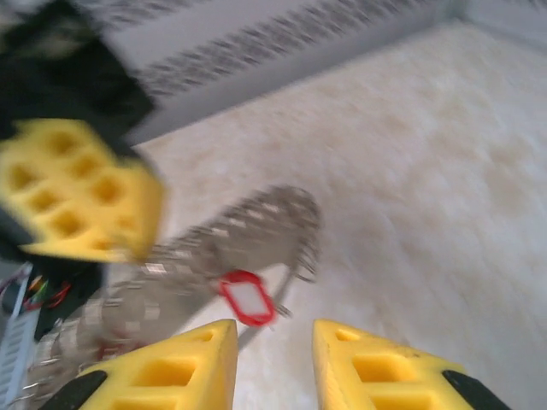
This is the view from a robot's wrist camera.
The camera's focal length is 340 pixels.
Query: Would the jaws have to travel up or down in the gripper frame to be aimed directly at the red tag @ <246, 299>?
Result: Down.
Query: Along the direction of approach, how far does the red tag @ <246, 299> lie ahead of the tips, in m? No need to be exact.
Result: Approx. 0.07 metres.
